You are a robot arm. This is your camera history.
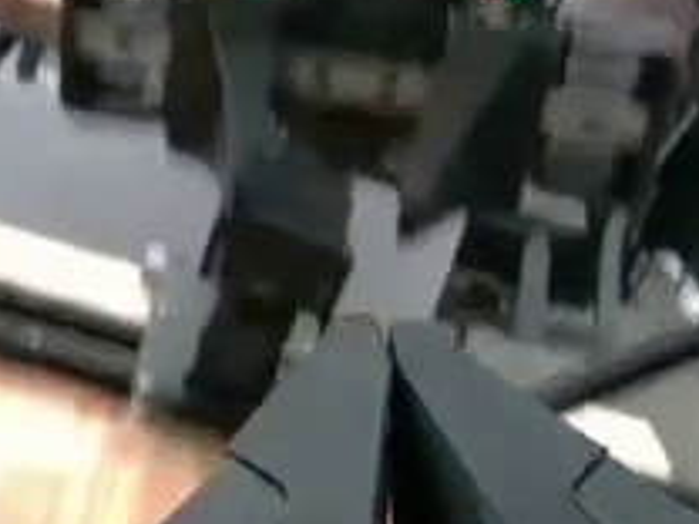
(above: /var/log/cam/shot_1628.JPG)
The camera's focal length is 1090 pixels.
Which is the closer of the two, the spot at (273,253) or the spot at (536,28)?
spot at (536,28)
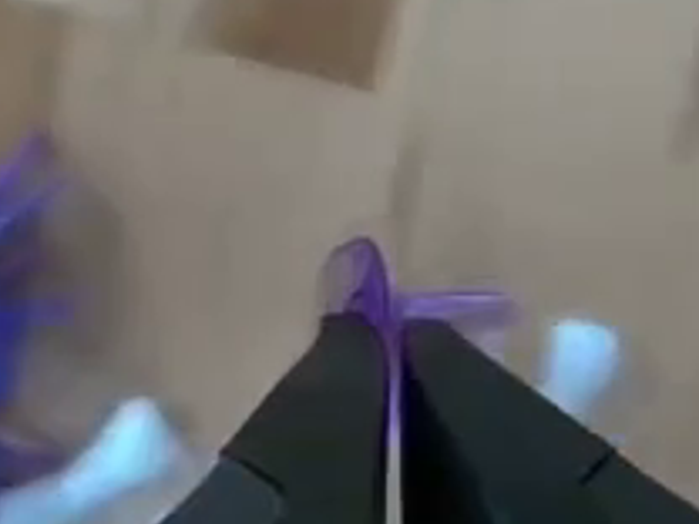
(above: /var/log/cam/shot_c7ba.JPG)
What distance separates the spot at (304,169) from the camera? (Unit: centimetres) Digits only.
11.8
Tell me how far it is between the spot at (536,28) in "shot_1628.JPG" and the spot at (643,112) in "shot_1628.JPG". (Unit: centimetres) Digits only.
4.5
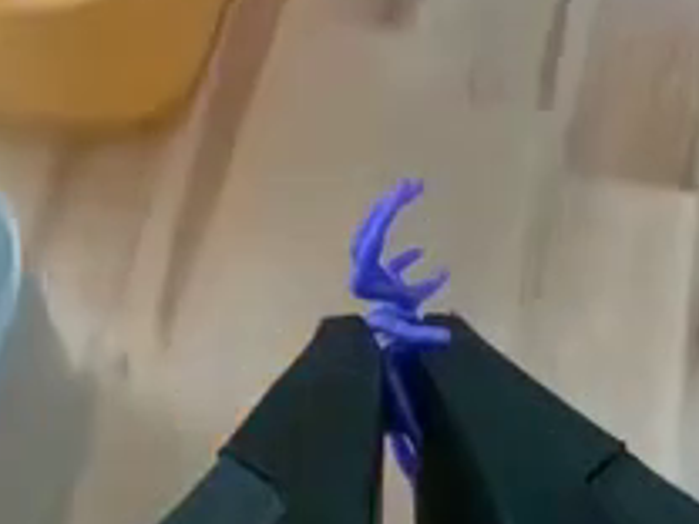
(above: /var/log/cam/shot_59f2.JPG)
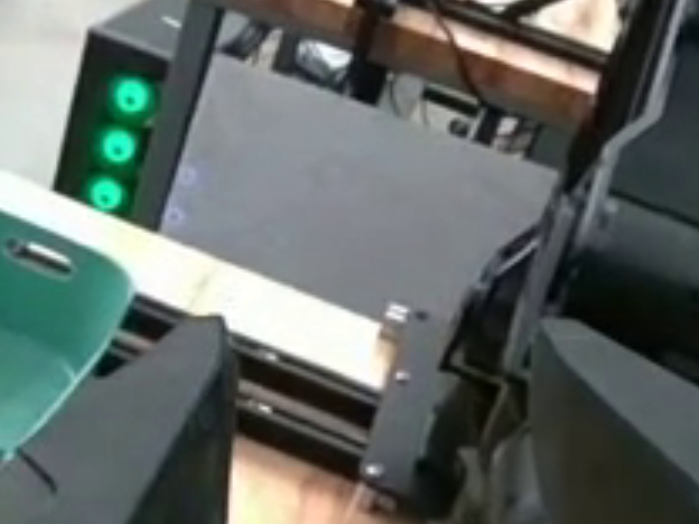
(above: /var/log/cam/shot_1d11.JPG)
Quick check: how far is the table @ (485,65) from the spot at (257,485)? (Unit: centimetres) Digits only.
104.6
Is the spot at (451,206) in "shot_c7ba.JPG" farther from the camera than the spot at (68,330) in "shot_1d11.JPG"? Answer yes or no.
no
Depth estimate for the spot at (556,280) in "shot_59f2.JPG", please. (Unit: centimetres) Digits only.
29.7
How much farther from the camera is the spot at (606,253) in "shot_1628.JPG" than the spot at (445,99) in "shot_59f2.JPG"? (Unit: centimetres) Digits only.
167.3
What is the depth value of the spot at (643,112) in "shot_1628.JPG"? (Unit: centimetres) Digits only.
33.1
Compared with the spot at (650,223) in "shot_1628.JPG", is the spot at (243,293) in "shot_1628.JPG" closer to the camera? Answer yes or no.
yes
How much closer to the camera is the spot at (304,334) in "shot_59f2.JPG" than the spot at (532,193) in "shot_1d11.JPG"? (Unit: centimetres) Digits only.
124.8
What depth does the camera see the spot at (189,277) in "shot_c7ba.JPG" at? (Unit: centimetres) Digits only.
12.0
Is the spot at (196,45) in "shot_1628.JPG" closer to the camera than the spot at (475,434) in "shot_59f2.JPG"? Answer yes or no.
no
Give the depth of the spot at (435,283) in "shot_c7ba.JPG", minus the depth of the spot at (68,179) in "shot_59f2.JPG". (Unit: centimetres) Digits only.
-19.9
